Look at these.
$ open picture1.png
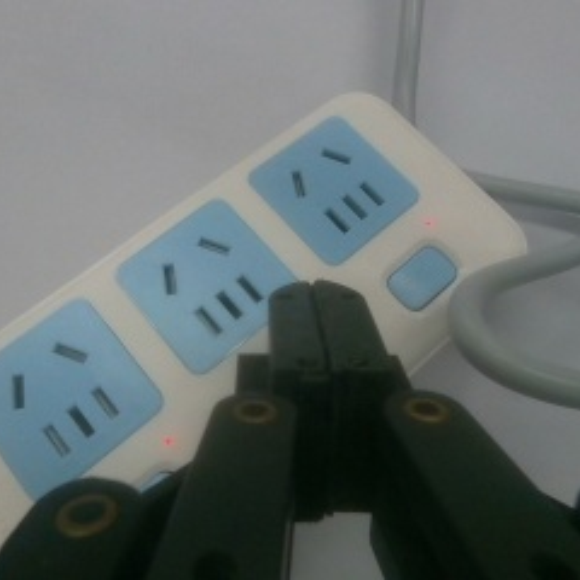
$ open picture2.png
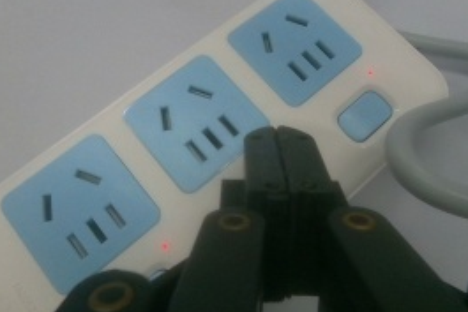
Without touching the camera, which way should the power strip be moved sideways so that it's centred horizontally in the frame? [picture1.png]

Right.

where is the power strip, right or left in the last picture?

Left.

